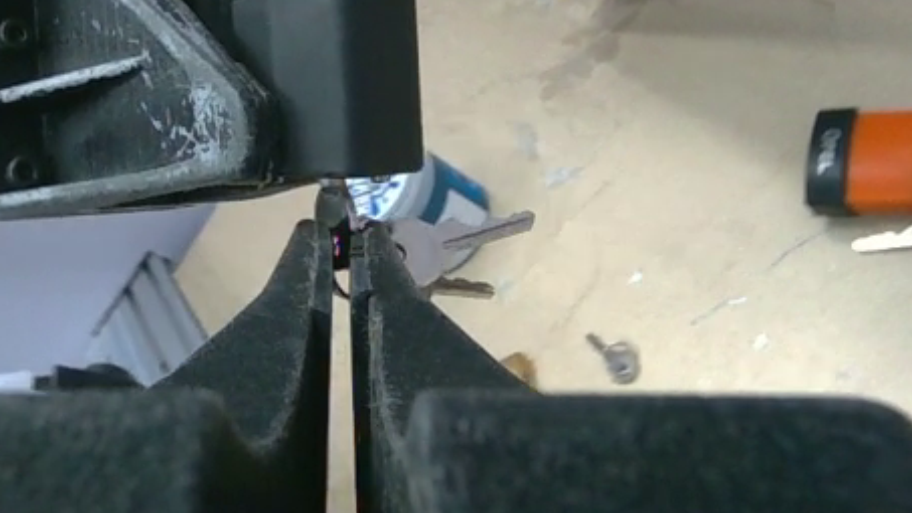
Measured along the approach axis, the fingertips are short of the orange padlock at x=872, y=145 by 6 in.
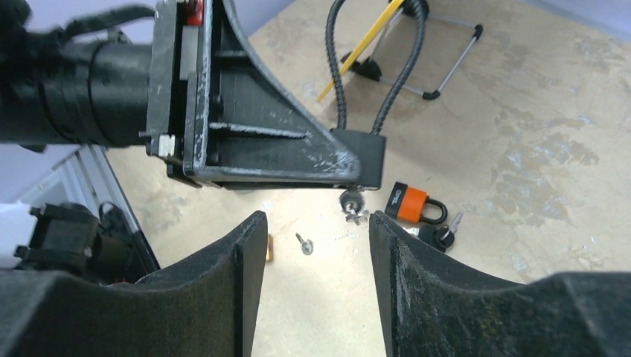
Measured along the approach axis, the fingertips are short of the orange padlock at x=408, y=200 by 6 in.
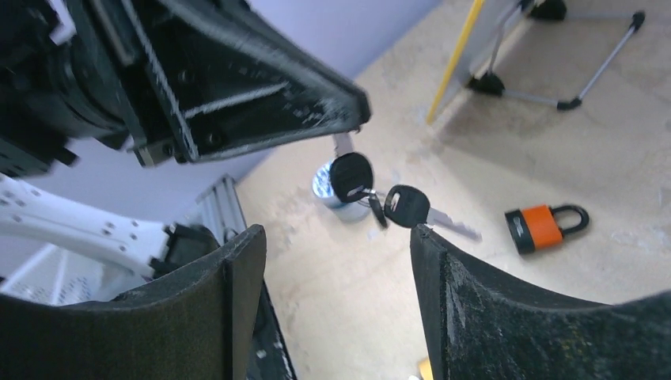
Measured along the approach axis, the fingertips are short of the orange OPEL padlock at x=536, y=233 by 4 in.
